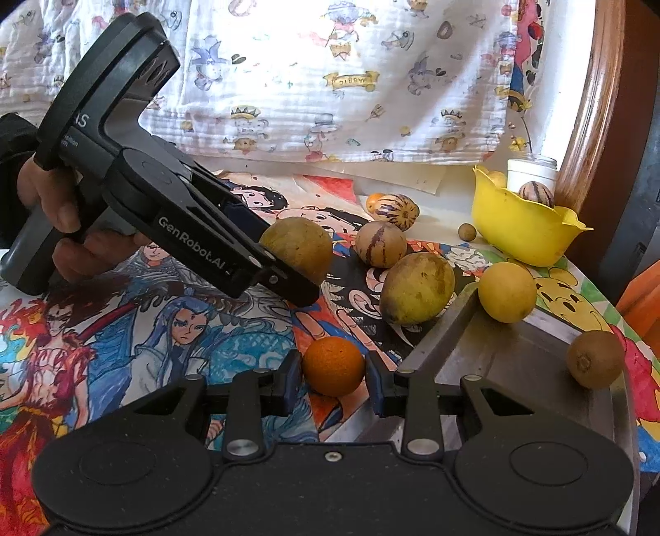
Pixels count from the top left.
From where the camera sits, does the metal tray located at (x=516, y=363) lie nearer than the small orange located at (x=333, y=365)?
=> no
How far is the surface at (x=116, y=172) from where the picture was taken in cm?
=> approximately 9.9 cm
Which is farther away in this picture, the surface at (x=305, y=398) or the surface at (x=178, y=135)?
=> the surface at (x=178, y=135)
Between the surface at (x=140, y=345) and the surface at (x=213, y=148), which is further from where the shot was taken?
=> the surface at (x=213, y=148)
